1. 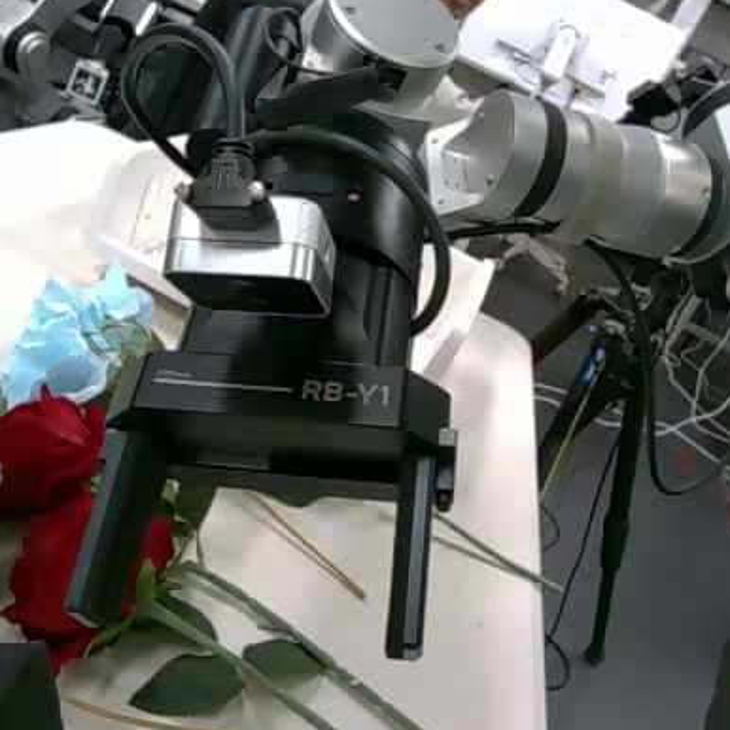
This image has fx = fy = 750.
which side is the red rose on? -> left
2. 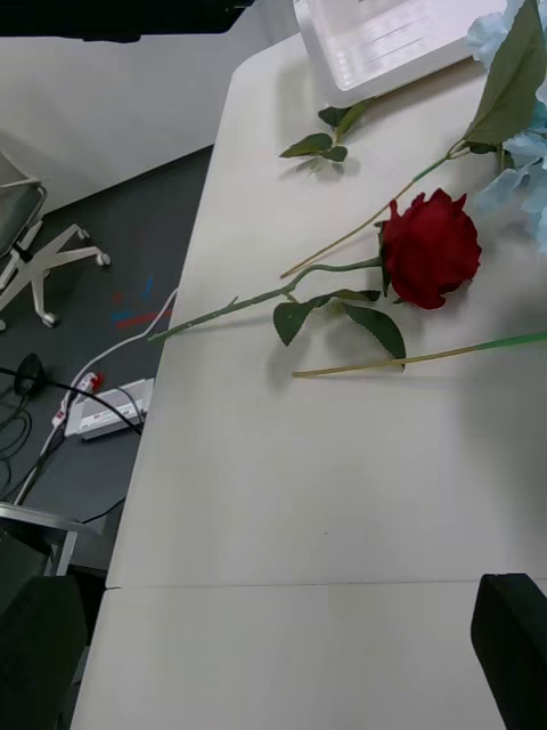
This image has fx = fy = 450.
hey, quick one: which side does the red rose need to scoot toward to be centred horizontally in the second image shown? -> left
